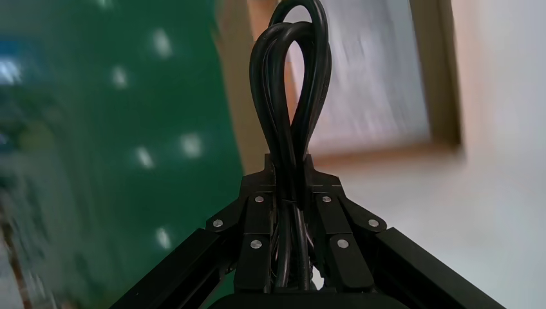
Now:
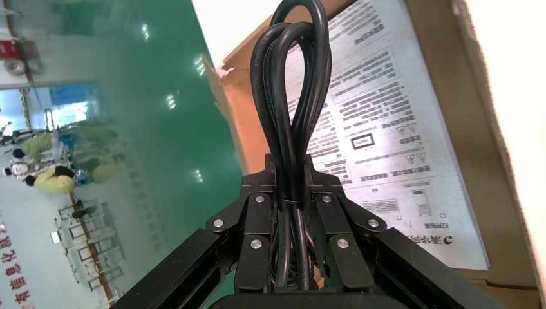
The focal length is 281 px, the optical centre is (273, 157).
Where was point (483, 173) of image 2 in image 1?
[426, 93]
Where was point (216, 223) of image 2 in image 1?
on the gripper
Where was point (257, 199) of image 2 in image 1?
on the gripper
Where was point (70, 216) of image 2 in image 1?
out of view
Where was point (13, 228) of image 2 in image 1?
out of view
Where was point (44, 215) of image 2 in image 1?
out of view
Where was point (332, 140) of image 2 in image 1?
hidden
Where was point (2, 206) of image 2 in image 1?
out of view
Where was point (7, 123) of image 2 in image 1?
out of view
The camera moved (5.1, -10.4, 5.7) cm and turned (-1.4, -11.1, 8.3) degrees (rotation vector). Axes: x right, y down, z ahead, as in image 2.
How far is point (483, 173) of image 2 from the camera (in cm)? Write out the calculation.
Match in image 1: (426, 93)
Lens distortion: small
With the camera's turn undone = (426, 93) rotated by (1.4, 11.1, -8.3) degrees = (494, 48)
Disparity in y = 48 - 173 = -125 px
Pixels from centre = 48 - 157 = -109 px
Depth = (focal length · move down - pixels from centre · move ahead) / disparity = (281 · (-10.4) - (-109) · 5.7) / (-125) = (-2922.4 - (-621.3)) / (-125) = -2301.1 / (-125) = 18.4 cm
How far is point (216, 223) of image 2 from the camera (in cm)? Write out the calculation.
Match in image 1: it moves with the camera, so can't triangulate
Depth ≈ 10.6 cm
